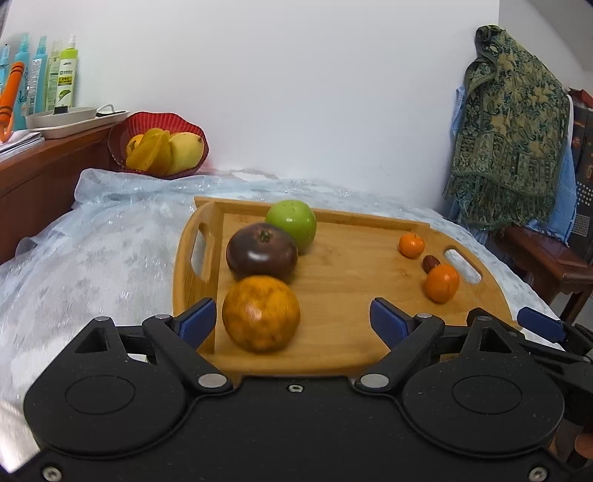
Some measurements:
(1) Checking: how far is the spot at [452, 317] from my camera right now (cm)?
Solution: 25.9 cm
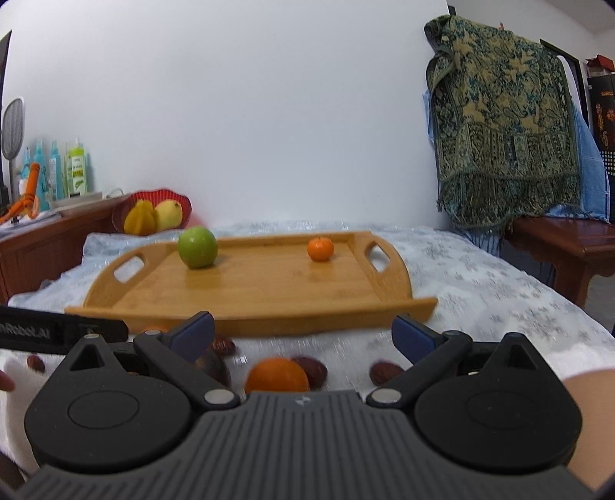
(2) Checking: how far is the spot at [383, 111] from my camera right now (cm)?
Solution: 73.2 cm
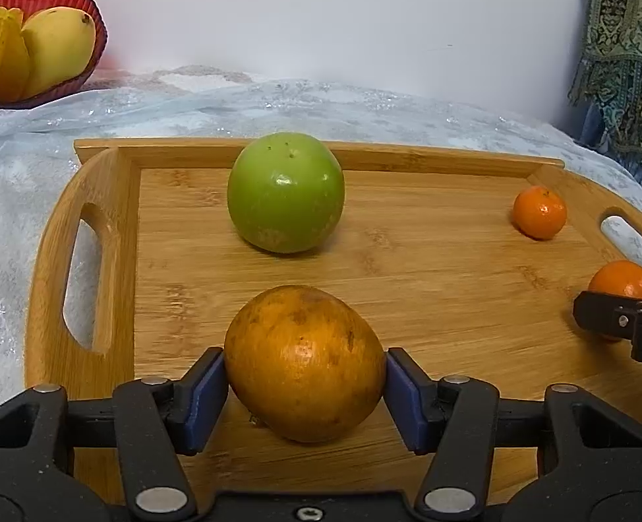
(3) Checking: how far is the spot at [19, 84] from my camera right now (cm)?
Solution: 35.4 cm
